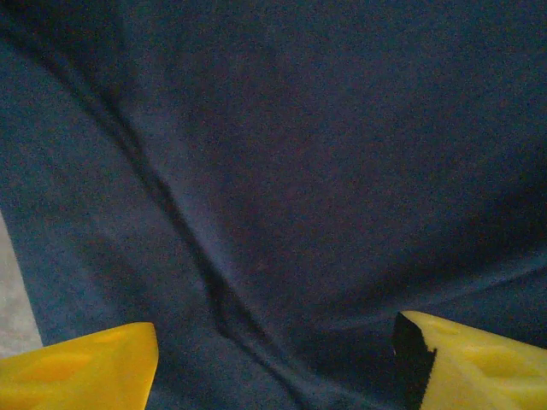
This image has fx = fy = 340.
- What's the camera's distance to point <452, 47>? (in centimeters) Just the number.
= 11.3
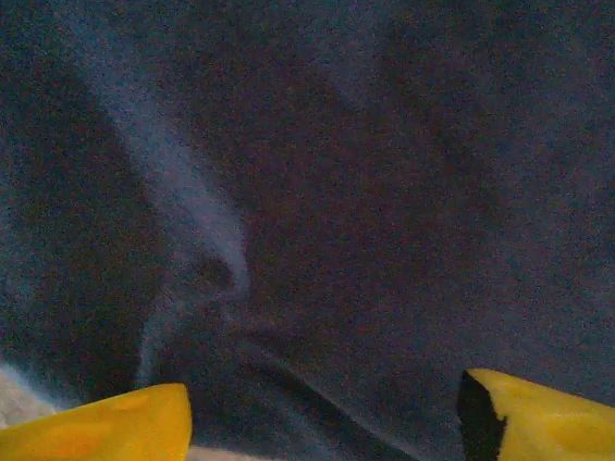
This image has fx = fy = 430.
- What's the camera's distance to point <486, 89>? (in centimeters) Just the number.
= 9.0
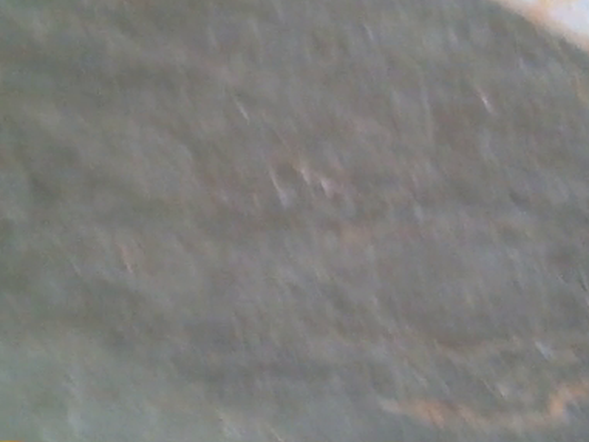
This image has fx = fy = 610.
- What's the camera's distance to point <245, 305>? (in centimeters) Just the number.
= 28.0
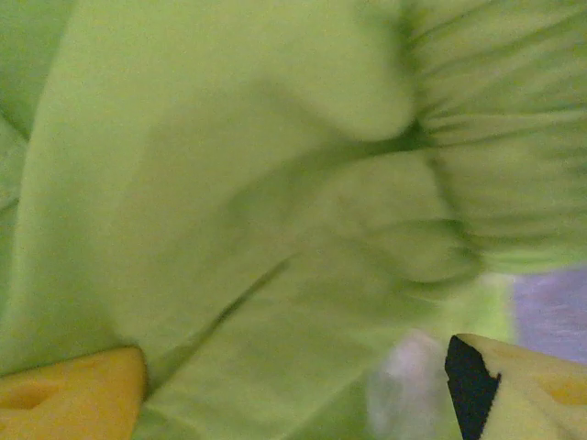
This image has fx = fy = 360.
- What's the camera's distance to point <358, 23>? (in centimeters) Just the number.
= 8.3
